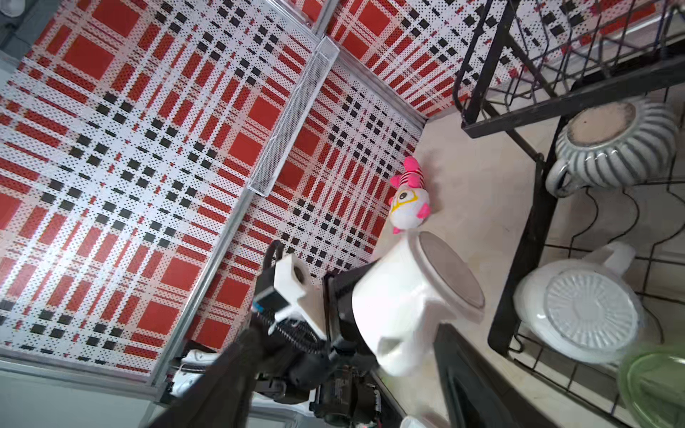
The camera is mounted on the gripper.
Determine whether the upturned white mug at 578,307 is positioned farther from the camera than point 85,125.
no
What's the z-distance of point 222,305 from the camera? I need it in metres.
roughly 0.666 metres
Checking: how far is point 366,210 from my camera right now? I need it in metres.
roughly 0.839 metres
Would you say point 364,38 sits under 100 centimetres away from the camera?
yes
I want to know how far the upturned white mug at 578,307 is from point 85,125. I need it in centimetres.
roughly 92.9 centimetres
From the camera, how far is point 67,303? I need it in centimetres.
roughly 54.8 centimetres
